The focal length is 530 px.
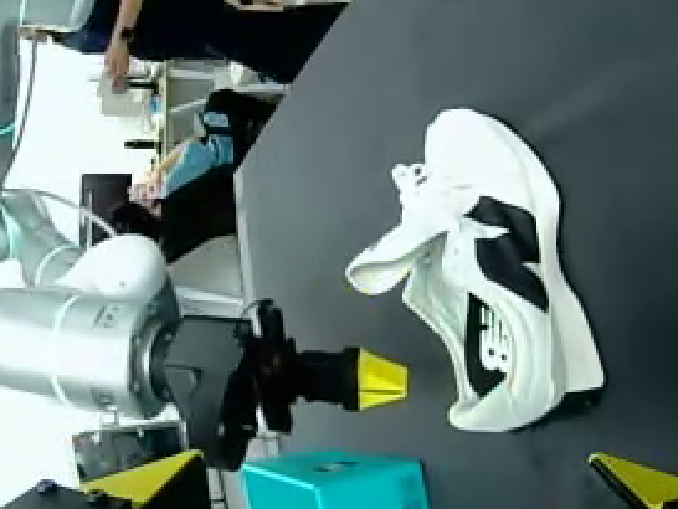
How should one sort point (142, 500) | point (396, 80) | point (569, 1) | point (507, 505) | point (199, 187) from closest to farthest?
1. point (142, 500)
2. point (569, 1)
3. point (507, 505)
4. point (396, 80)
5. point (199, 187)

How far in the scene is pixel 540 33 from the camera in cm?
41.5

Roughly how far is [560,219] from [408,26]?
0.336 meters

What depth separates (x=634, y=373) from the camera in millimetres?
341

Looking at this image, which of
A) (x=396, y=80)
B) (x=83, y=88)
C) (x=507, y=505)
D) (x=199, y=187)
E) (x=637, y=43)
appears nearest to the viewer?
(x=637, y=43)

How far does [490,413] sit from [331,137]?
55.7 cm

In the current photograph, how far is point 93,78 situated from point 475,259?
364.5 centimetres

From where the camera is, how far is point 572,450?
393 millimetres

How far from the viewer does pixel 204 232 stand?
247.5 centimetres

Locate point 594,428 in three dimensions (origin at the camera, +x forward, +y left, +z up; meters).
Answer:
(0.373, -0.205, -0.142)

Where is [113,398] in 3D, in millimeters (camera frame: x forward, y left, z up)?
(372, 178, -110)

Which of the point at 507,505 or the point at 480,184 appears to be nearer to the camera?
the point at 480,184

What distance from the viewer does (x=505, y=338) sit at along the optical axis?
0.392 meters

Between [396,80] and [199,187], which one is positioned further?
[199,187]

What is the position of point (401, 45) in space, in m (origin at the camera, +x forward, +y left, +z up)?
(0.621, -0.073, 0.263)

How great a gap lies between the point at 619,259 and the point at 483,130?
16.1 cm

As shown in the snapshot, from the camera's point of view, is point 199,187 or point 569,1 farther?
point 199,187

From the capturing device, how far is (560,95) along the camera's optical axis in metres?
0.400

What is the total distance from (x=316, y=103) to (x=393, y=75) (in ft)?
0.805

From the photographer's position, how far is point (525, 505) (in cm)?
44.0

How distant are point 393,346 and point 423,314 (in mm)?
242

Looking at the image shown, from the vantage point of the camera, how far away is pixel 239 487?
308.4 centimetres

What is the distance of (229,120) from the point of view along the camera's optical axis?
2.574m
